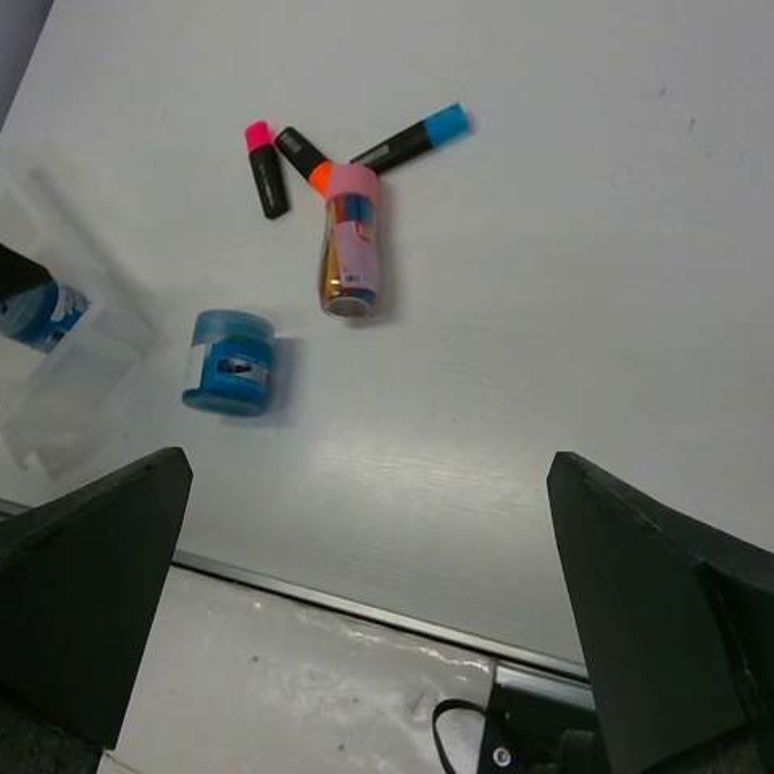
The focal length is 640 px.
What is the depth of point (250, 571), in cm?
47.7
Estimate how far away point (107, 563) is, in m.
0.11
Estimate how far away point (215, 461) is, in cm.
52.2
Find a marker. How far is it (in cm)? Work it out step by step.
Pixel: (445, 124)
Edge pixels: (365, 165), (465, 115)
Span in pixels = √((465 − 365)² + (165 − 115)²) = 112 px
Actual span ≈ 9.2 cm
Distance = focal length × actual span / span in pixels = 640 × 9.2 / 112 = 52.6 cm
